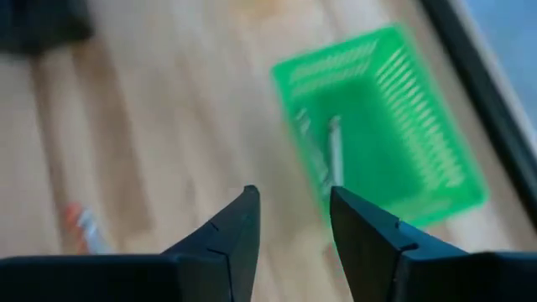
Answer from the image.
How far in the gripper's pointing direction does the crayon @ (336, 151) lie beyond the fingertips?
=> About 14 centimetres.
Operator question: is the crayon @ (336, 151) on the right of the gripper? (yes/no)
=> Yes
